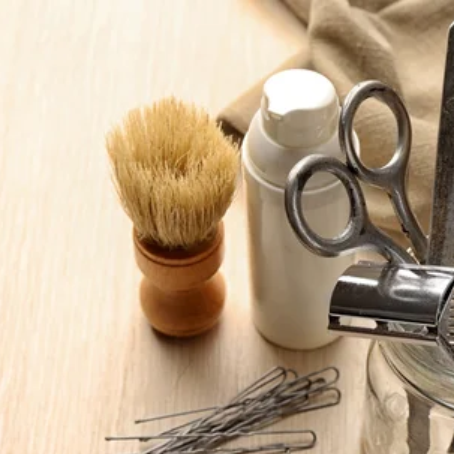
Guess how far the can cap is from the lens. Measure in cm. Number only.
74.9
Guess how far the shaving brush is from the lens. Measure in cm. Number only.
76.7
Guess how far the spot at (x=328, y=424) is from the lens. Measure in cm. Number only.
82.3
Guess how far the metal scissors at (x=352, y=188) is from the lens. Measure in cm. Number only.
71.7
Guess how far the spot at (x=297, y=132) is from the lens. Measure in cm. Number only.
75.7
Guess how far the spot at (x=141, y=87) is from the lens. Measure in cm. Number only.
93.8
